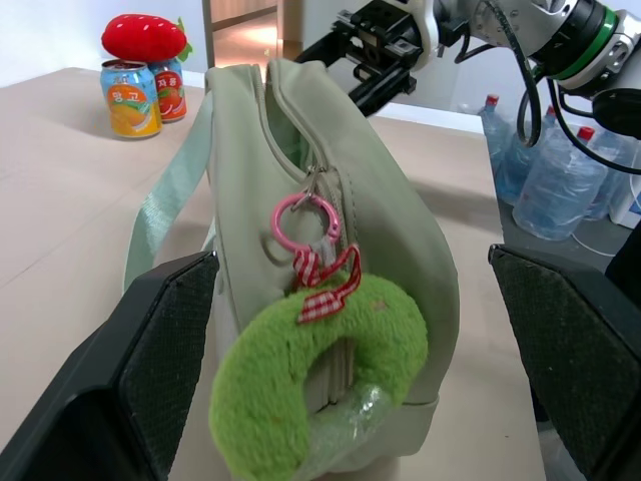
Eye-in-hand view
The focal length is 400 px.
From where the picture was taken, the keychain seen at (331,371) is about 12.1 centimetres away.
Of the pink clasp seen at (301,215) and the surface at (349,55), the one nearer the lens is the pink clasp seen at (301,215).
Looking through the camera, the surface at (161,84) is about 52.4 centimetres away.
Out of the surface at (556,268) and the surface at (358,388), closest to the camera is the surface at (556,268).
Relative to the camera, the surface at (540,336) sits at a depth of 8.0 centimetres.
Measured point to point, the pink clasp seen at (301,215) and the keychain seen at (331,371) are 5.5 centimetres apart.
